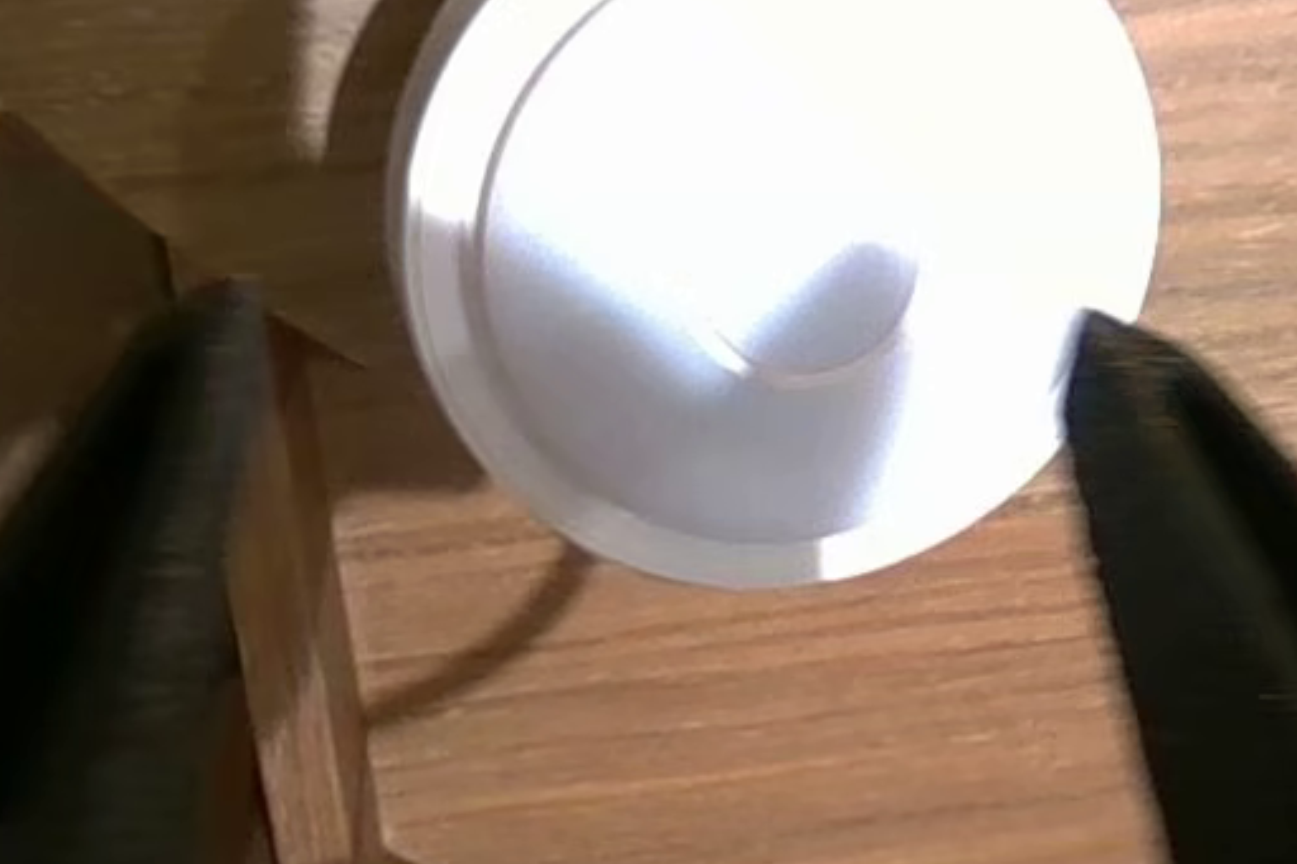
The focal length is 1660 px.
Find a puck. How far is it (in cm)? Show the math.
Pixel: (771, 201)
Edge pixels: (388, 210), (1161, 210)
Span in pixels = 1161 − 388 = 773 px
Actual span ≈ 7.5 cm
Depth = focal length × actual span ÷ span in pixels = 1660 × 7.5 ÷ 773 = 16.1 cm
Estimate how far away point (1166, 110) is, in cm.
21.5
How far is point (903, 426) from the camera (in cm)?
16.2
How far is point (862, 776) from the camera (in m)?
0.364
